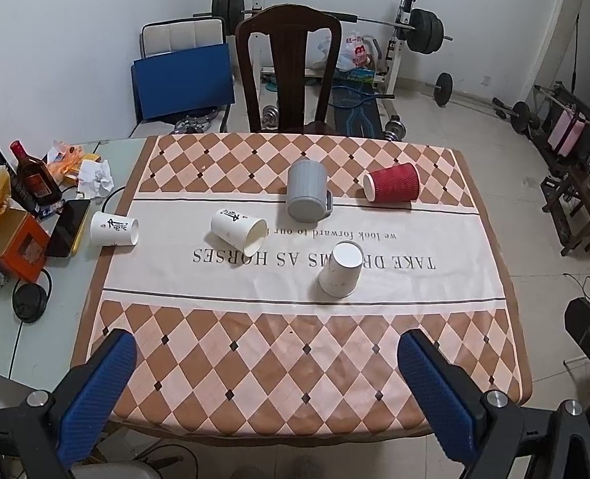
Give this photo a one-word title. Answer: Tabletop
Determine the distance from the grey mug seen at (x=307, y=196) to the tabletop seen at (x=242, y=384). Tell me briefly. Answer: My estimate is 34.6 centimetres.
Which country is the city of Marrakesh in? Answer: Morocco
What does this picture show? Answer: A robot gripper's view of a table with a diamond-patterned cloth, holding several cups and a mug, with a chair and weightlifting equipment behind it.
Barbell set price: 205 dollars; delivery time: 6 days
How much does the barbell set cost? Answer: 205 dollars
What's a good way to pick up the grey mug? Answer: Grip it by its handle or around its sides.
